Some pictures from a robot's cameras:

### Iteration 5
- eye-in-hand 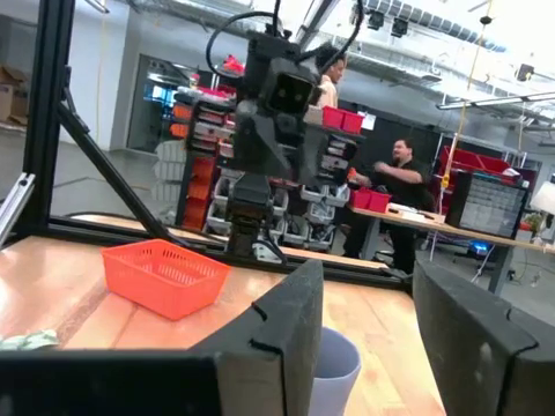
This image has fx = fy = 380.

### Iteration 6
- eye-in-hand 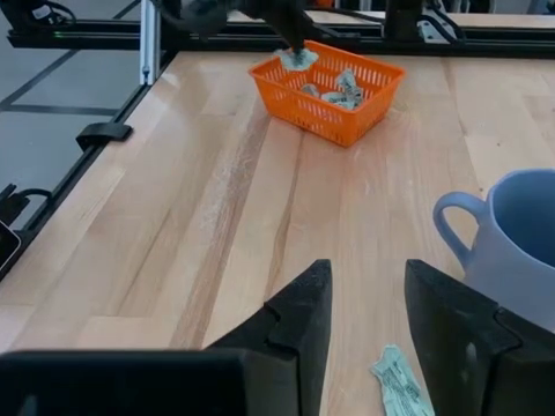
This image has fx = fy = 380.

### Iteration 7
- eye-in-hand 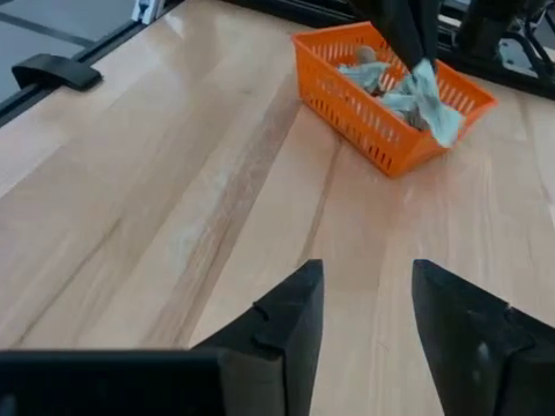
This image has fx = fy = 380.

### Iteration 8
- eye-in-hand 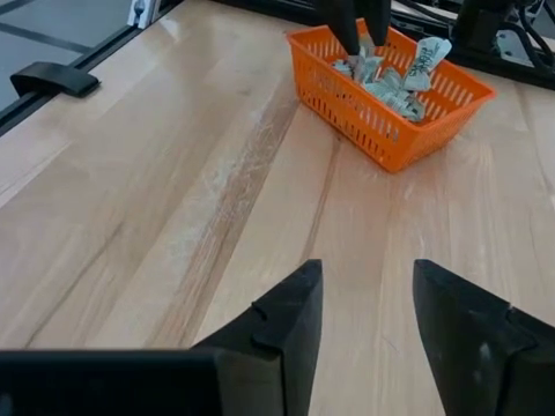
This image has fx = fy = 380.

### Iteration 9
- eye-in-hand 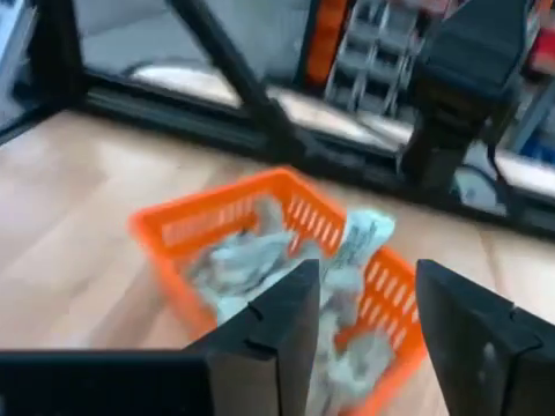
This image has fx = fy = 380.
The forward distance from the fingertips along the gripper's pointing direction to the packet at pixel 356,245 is ten centimetres.
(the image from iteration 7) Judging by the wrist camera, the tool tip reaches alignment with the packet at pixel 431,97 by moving up.
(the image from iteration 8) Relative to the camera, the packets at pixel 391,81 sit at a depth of thirty-five centimetres.
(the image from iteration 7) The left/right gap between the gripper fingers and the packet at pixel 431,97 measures five centimetres to the right.
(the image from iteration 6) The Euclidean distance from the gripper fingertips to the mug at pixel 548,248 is twenty-two centimetres.
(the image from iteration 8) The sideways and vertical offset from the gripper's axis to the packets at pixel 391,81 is five centimetres to the right and five centimetres up.
